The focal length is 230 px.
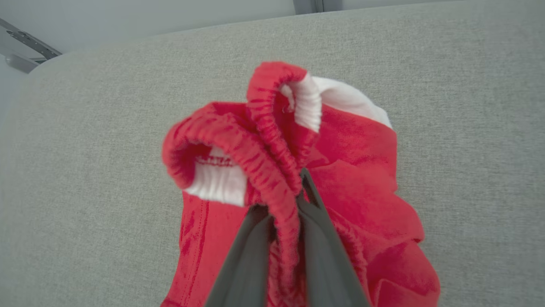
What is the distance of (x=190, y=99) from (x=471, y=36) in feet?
0.931

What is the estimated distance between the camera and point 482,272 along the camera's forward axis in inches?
5.76

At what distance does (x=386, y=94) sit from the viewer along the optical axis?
199 mm

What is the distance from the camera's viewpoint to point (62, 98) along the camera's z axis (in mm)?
336

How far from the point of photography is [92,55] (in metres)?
0.351

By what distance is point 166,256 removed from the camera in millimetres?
212

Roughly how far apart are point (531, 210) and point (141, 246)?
1.063 feet

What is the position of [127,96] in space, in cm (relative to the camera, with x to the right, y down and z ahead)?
(-18.4, -7.2, 29.0)

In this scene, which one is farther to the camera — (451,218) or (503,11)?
(503,11)

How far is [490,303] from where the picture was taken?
14.1cm

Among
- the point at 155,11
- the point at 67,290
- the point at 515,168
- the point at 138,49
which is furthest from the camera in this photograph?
the point at 155,11

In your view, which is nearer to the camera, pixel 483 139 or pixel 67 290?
pixel 483 139

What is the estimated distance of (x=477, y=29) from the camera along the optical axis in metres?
0.200

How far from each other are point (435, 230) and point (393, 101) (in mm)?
107

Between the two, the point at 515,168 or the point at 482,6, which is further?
the point at 482,6

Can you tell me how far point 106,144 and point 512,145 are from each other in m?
0.396

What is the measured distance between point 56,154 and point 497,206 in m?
0.474

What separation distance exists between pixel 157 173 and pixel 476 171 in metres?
0.283

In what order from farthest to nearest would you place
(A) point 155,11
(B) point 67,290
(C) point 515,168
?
(A) point 155,11 > (B) point 67,290 > (C) point 515,168

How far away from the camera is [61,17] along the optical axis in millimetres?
686

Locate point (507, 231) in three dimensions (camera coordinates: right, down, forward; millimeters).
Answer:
(164, 54, 148)

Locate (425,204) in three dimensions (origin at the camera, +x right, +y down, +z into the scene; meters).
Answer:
(0.114, 0.038, 0.166)

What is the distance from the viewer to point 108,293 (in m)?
0.223
